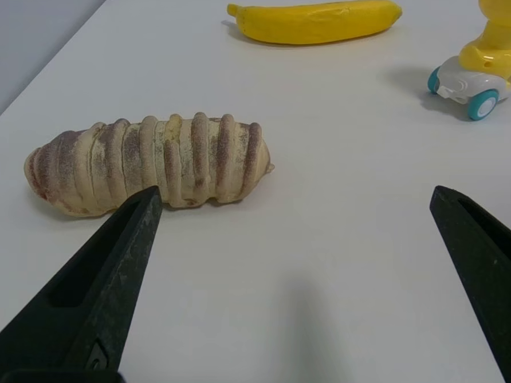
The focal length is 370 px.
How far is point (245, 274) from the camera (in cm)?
20.7
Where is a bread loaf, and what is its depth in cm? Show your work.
Location: (200, 156)
Endpoints: (25, 174), (269, 152)
Span in the image = sqrt((269 - 25)^2 + (174 - 152)^2) = 245 px
True span ≈ 15.1 cm
Depth = focal length * true span / span in the image = 370 * 15.1 / 245 = 22.8 cm
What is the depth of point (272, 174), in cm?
26.4
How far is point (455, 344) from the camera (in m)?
0.176
